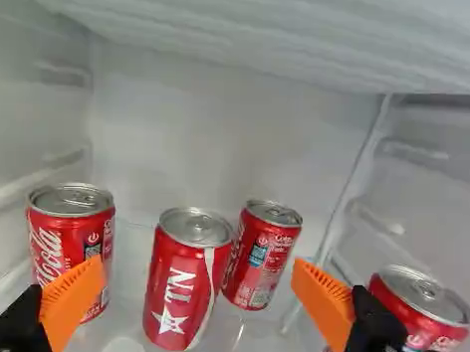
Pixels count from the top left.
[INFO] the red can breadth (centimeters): 5.2
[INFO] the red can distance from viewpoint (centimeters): 16.3
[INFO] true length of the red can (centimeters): 11.3
